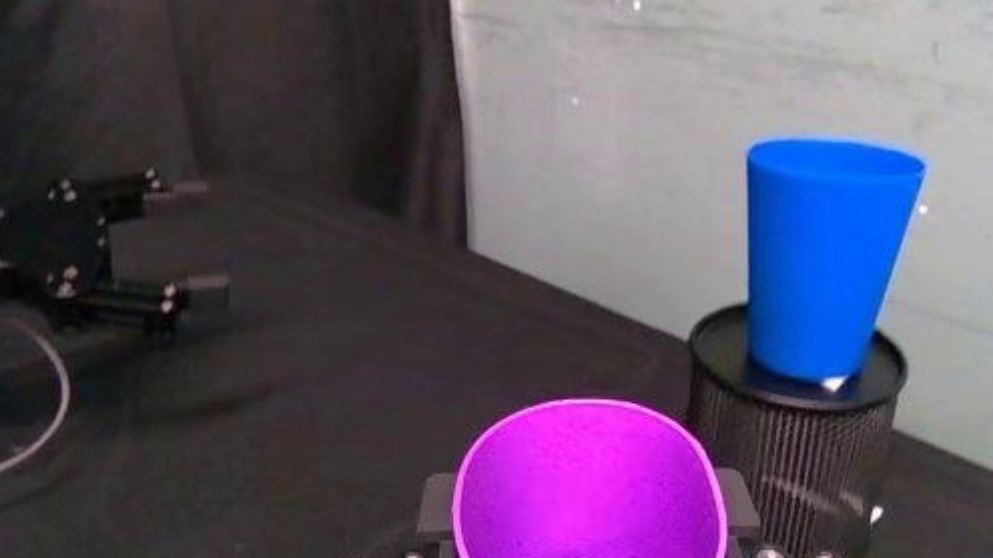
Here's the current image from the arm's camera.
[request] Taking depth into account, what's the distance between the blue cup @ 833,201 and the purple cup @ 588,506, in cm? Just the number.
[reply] 15.0
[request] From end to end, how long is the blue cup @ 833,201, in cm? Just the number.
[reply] 9.6
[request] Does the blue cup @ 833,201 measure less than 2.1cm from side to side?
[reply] No
